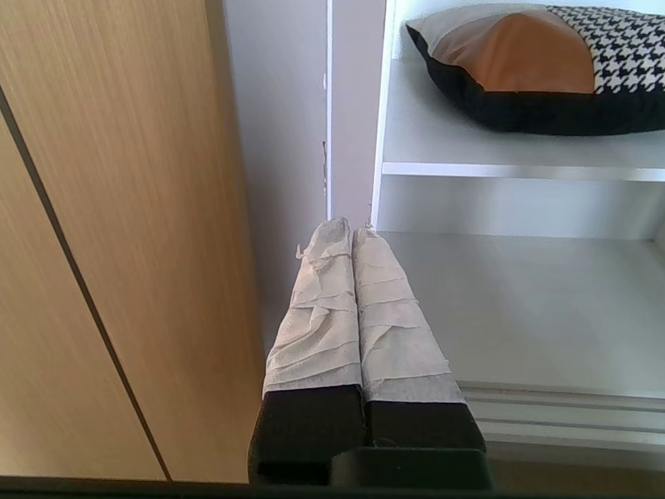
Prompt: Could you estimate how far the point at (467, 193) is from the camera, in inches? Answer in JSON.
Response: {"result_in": 46.2}

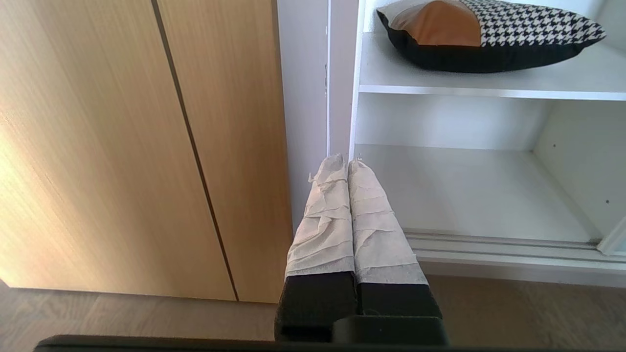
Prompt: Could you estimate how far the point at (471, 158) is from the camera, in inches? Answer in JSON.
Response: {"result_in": 50.9}

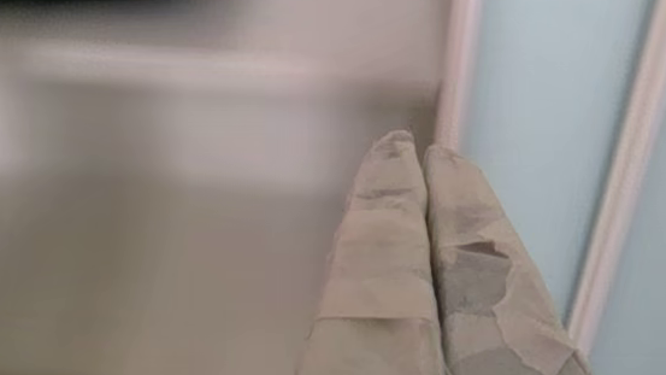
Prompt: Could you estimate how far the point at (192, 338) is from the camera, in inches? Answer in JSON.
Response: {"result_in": 43.3}

